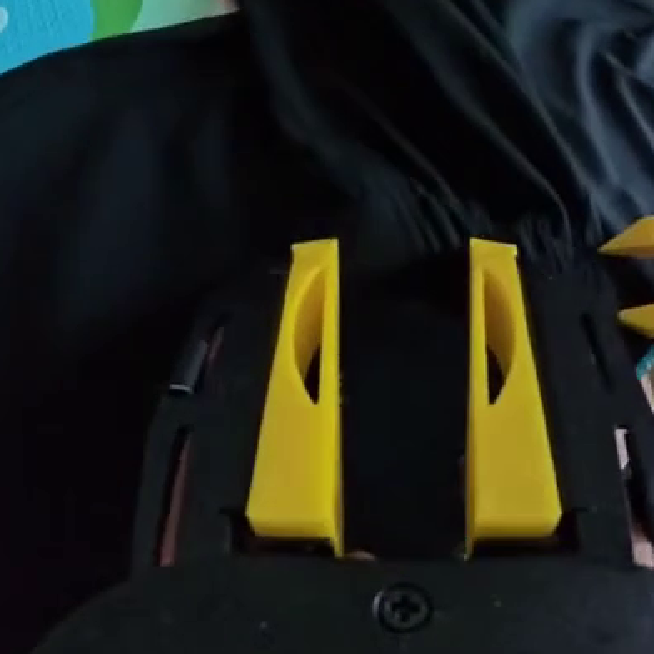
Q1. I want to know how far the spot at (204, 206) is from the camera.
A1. 7.1 in

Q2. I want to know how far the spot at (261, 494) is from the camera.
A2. 2.9 in

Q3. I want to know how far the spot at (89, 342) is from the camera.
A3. 6.2 in

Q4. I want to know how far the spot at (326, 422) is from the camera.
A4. 3.2 in

